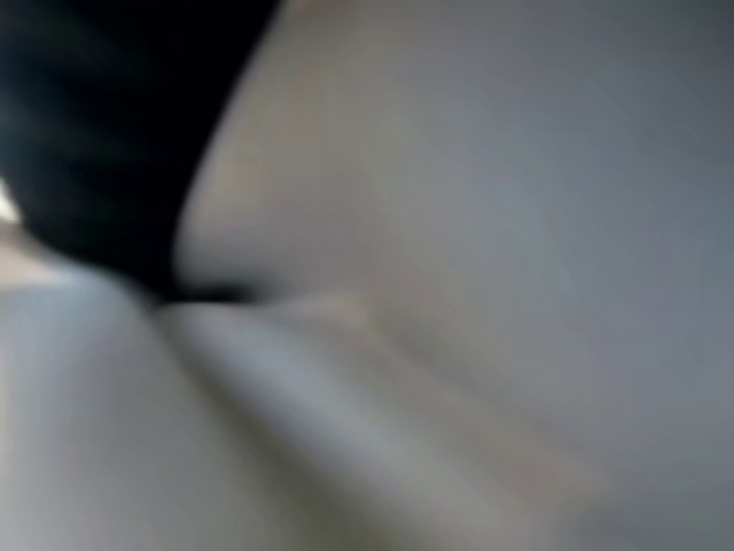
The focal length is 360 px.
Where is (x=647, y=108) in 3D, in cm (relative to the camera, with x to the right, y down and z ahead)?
(7.5, -4.7, 9.1)

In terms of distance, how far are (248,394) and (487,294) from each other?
86 mm

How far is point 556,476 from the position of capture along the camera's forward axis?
0.118 m

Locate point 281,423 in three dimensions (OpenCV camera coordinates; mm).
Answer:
(-21, 39, 110)

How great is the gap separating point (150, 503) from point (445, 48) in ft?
0.478

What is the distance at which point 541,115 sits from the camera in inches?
3.91

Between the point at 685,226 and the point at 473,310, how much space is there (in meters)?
0.060

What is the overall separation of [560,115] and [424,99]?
37mm

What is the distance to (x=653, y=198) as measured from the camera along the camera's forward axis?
96 mm

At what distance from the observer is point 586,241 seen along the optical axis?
0.347ft

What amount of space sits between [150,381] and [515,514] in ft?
0.395

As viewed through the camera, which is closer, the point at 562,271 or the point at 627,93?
the point at 627,93

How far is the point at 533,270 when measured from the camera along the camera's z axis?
0.384 feet

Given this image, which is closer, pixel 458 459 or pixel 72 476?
pixel 72 476

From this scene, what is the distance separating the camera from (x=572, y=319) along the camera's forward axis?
0.114 meters

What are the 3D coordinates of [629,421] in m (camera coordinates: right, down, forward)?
(0.086, 0.040, 0.112)

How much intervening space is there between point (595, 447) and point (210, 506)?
119 millimetres

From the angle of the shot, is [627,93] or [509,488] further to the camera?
[509,488]

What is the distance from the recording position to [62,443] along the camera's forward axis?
0.322ft

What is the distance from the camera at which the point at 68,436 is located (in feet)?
0.326

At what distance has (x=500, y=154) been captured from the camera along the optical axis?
108 mm
